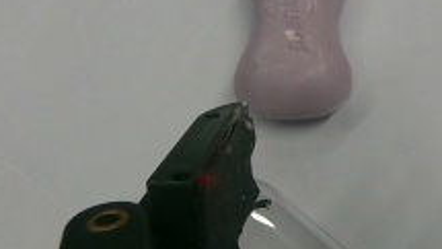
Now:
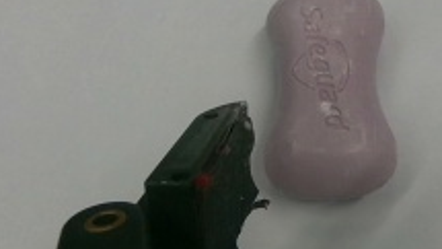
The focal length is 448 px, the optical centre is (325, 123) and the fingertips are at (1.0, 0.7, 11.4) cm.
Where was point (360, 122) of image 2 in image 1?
[319, 46]
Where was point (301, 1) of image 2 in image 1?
out of view
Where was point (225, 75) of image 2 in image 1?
[209, 23]
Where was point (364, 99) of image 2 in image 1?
[325, 29]
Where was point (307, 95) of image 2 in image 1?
[275, 25]
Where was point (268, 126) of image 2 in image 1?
[240, 53]
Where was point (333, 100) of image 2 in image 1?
[297, 29]
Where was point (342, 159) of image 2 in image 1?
[301, 75]
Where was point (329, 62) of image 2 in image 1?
[296, 0]
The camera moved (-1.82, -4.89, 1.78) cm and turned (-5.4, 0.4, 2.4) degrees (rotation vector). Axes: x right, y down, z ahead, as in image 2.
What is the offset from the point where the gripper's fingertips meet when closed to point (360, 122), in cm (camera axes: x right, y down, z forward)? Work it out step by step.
In image 1: (319, 46)
Lens distortion: small
Without the rotation = (319, 46) rotated by (5.4, -0.4, -2.4) degrees = (312, 2)
Shift in y = 2 - 122 = -120 px
Pixels from centre = 2 - 123 = -121 px
Depth = (focal length × move down - pixels from centre × move ahead) / shift = (448 × (-4.89) - (-121) × 1.78) / (-120) = (-2190.72 - (-215.38)) / (-120) = -1975.34 / (-120) = 16.5 cm
Right of the camera = (x - centre x) × depth / focal length = (360 - 325) × 16.5 / 448 = 1.3 cm
Down from the camera = (y - centre y) × depth / focal length = (122 - 123) × 16.5 / 448 = 0.0 cm
From the fingertips = (right, down, depth) - fingertips = (1.3, 0.0, 16.5) - (1.0, 0.7, 11.4) = (0.3, -0.7, 5.1) cm
Between the fingers? no
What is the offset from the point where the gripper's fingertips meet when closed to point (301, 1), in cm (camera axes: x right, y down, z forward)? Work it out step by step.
In image 1: out of view, so can't triangulate
Depth by eye ≈ 18.8 cm
Right of the camera = (x - centre x) × depth / focal length = (301 - 325) × 18.8 / 448 = -1.0 cm
Down from the camera = (y - centre y) × depth / focal length = (1 - 123) × 18.8 / 448 = -5.1 cm
From the fingertips = (right, down, depth) - fingertips = (-1.0, -5.1, 18.8) - (1.0, 0.7, 11.4) = (-2.0, -5.8, 7.4) cm
Between the fingers? no
